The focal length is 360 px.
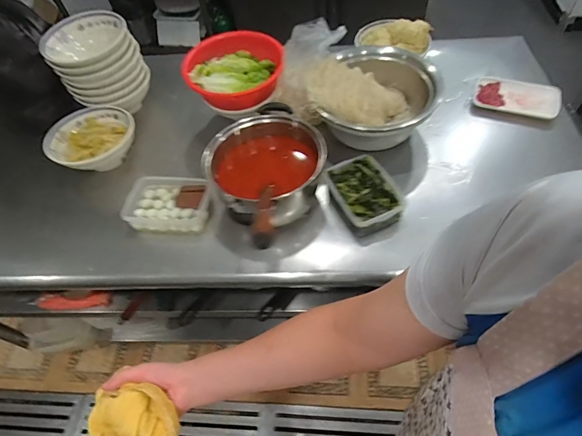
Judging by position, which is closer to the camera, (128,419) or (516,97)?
(128,419)

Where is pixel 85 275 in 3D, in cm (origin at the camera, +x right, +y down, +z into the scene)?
(-45.7, 12.9, 82.8)

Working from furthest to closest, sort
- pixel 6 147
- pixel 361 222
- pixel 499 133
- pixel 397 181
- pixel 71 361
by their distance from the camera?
pixel 71 361 → pixel 6 147 → pixel 499 133 → pixel 397 181 → pixel 361 222

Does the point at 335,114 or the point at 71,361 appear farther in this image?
the point at 71,361

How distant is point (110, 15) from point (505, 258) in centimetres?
118.8

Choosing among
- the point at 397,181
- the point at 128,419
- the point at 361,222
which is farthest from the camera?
the point at 397,181

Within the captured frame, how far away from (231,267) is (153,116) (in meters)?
0.62

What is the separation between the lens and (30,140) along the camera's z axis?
1.14 metres

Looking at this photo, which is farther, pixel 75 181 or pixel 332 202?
pixel 75 181

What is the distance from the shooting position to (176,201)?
0.90 meters

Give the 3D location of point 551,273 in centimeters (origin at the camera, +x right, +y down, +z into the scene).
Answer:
(14.8, 3.1, 20.0)

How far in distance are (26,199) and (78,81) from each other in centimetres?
35.7

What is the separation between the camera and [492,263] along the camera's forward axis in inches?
9.13

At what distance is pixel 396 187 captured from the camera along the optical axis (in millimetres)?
835

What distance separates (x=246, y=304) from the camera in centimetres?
108.0

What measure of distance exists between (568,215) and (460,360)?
0.14m

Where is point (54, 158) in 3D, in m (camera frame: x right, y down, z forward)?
(-0.592, -0.150, 0.936)

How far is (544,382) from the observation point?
0.20 meters

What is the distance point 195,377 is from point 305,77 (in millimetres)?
740

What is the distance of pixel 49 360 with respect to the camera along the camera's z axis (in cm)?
153.3

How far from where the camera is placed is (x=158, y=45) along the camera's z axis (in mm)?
2559

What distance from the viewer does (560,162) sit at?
3.003 ft

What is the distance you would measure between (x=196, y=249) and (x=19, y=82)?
0.72 m
